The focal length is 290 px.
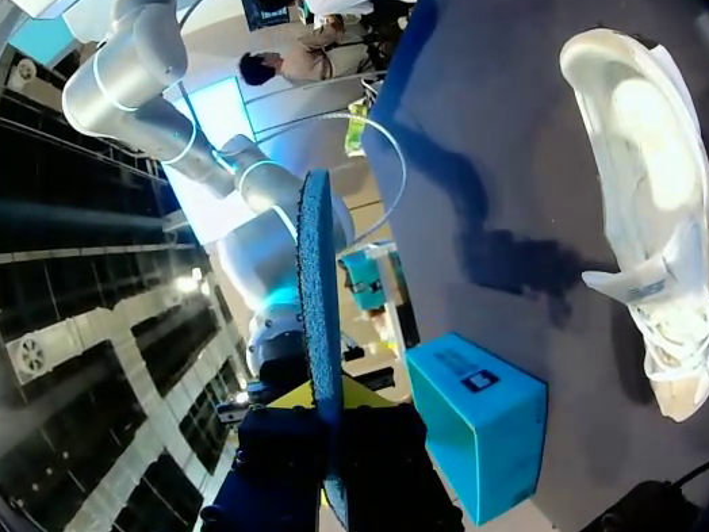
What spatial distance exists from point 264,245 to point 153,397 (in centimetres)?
493.1

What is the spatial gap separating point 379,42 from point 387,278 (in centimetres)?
164.4

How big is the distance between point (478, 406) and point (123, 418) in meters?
4.619

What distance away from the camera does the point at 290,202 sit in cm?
35.1

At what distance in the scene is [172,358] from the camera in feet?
13.944

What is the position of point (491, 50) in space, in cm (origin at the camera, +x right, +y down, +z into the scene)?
(17.7, -26.6, 25.0)

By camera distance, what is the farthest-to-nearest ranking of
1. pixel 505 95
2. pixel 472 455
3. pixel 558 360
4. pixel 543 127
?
pixel 472 455 > pixel 558 360 > pixel 505 95 > pixel 543 127

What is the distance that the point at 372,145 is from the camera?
86.7 centimetres

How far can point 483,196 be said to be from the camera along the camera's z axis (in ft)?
1.348

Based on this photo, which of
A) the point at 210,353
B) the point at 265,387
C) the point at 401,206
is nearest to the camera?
the point at 265,387

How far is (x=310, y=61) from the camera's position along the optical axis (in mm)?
1403

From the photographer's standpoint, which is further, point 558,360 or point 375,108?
point 375,108

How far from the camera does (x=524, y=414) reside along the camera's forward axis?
0.337 meters

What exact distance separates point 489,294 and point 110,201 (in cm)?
549.5

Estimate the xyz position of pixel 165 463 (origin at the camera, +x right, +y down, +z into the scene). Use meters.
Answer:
(-2.952, 3.199, 3.004)

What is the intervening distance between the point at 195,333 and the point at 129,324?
177.4cm

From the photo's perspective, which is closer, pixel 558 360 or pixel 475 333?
pixel 558 360

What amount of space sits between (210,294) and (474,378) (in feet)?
21.270

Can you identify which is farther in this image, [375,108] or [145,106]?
[375,108]

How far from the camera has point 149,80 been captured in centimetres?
22.4

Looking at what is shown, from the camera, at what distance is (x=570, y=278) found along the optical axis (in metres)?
0.273

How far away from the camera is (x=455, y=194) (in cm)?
49.6

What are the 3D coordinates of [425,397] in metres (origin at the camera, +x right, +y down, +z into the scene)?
(0.195, 0.350, 0.696)
